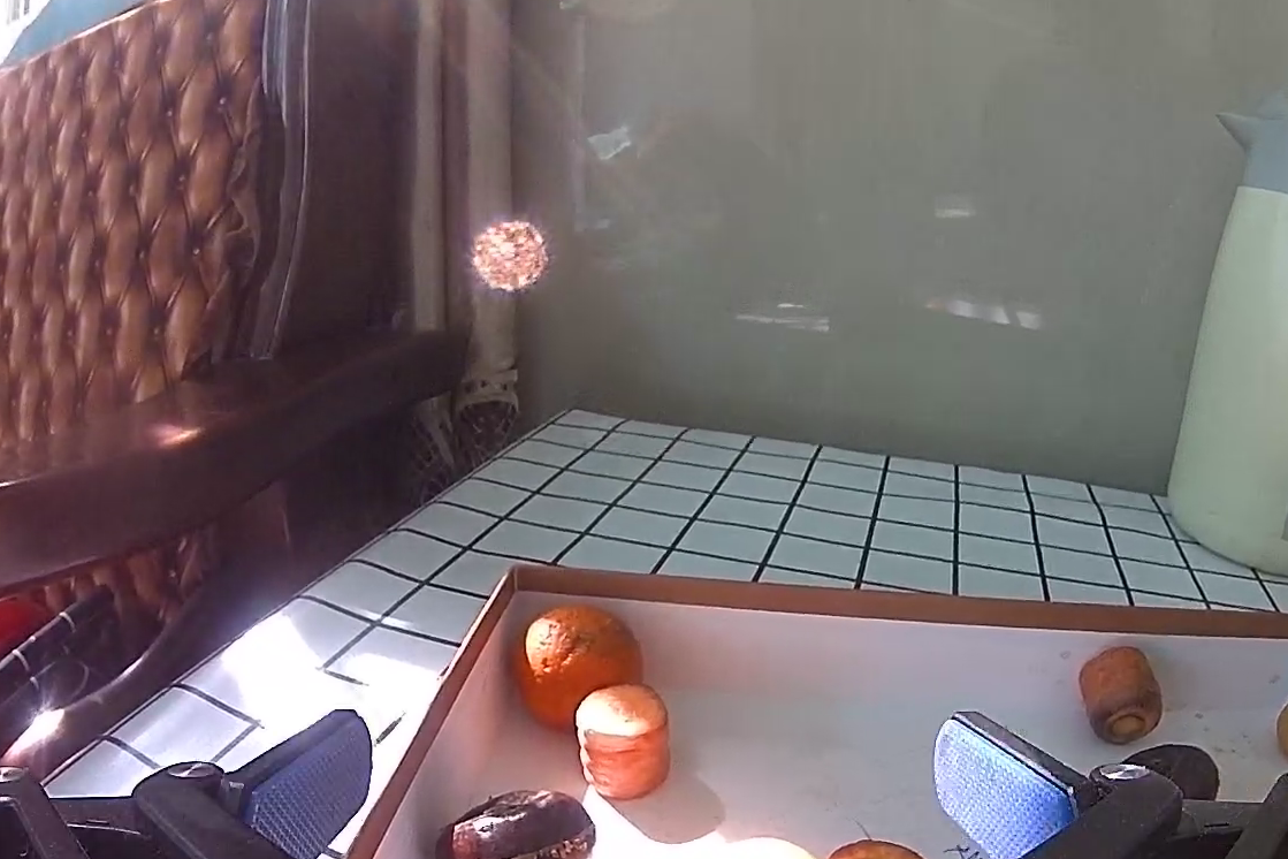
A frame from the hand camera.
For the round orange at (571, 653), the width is 4.1 centimetres.
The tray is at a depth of 30.6 centimetres.
